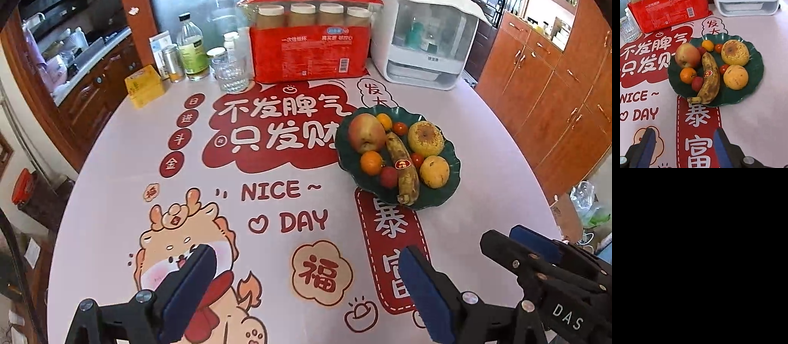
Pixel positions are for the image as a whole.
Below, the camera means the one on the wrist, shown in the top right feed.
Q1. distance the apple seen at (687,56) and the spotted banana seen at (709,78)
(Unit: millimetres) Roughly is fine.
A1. 80 millimeters.

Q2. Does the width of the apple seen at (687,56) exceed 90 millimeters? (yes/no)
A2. No.

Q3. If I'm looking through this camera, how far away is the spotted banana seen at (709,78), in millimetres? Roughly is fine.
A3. 309 millimeters.

